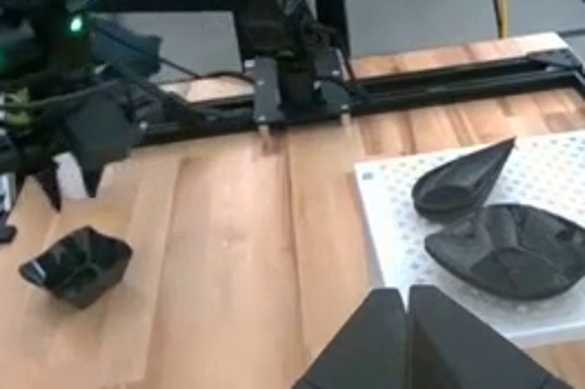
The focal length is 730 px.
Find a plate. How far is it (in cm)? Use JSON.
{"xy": [74, 265], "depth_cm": 68.6}
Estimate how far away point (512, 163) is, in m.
0.577
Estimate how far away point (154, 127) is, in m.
0.942
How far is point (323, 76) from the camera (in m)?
0.953
